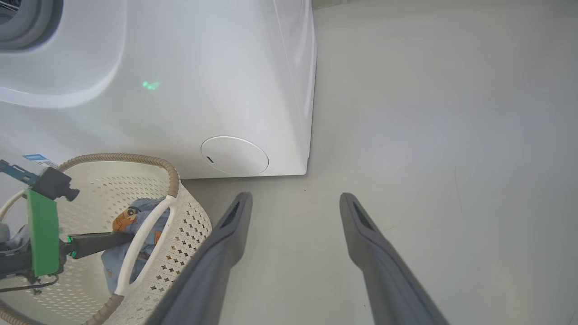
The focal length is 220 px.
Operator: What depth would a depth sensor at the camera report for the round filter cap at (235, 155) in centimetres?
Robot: 34.0 cm.
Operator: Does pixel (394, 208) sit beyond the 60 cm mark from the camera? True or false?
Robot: False.
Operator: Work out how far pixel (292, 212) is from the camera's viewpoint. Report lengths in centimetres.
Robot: 35.7 cm.
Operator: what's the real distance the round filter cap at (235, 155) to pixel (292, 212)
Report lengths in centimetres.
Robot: 12.9 cm.
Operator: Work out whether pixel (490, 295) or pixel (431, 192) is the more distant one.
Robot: Pixel (431, 192).
